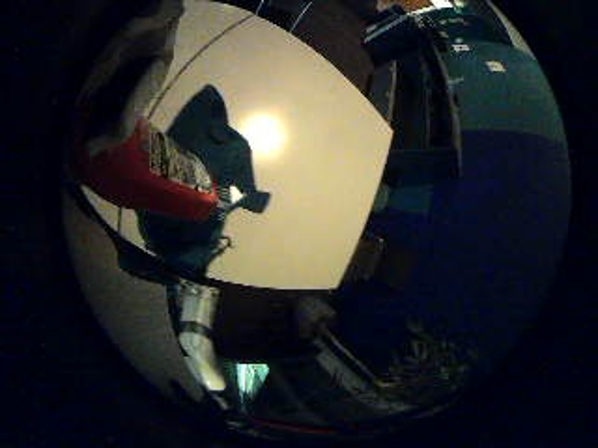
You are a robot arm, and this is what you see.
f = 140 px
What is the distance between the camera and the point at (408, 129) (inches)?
56.8 in
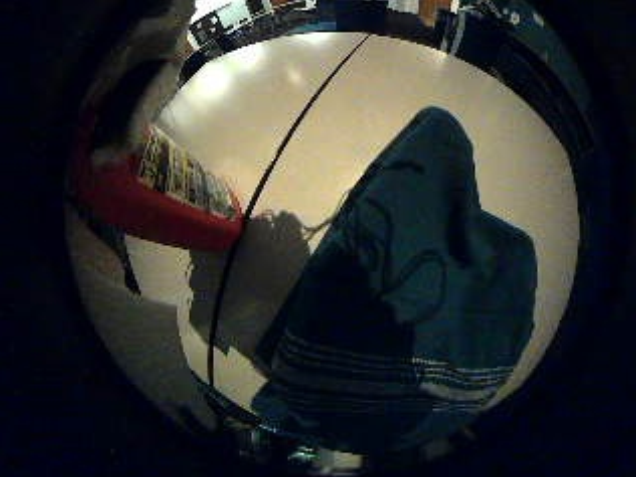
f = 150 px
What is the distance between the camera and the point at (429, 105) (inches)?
4.3 in
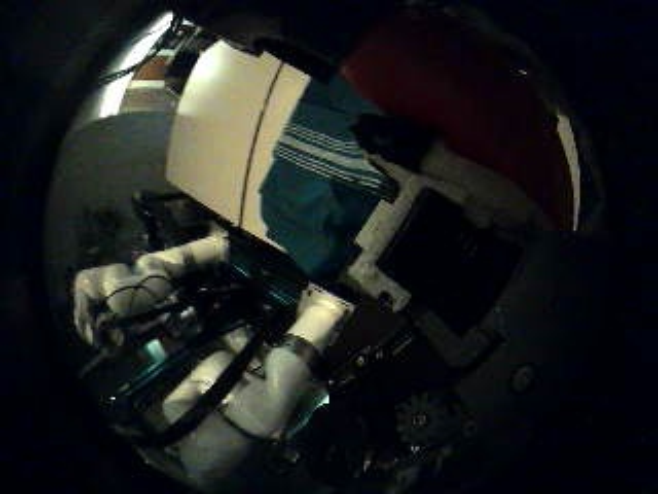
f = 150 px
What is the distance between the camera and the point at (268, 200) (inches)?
11.4 in
